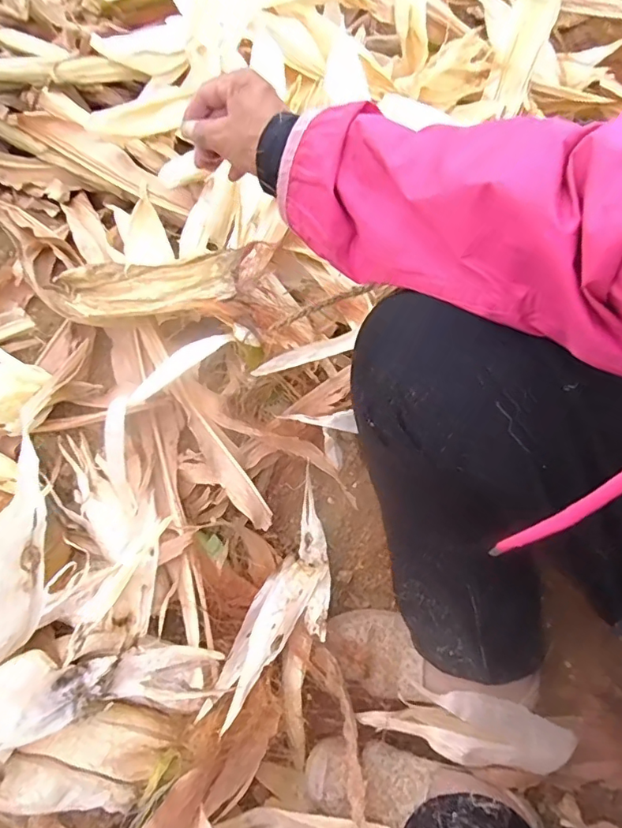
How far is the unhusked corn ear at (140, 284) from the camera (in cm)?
61.7
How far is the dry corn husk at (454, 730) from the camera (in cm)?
48.6
